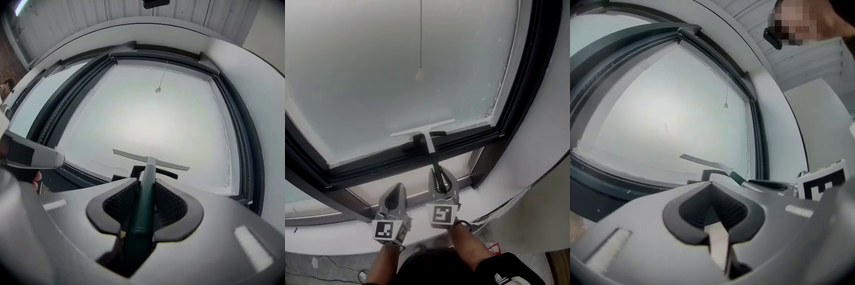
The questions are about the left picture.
From this vantage point, how far off is the point at (216, 131)? Round it.
around 0.30 m
From this vantage point, how far off is the blade near (151, 160)? Round it.
around 0.16 m
From this vantage point, how far off is the point at (212, 155)? Round it.
around 0.26 m
From this vantage point, how far off is the dark green handle near (139, 207)? Round it.
around 0.08 m
From this vantage point, how far off is the point at (99, 168)? Round it.
around 0.26 m
From this vantage point, how far off is the point at (208, 155)? Round it.
around 0.26 m
Tell me the distance from the viewpoint to the point at (169, 148). Round it.
around 0.28 m
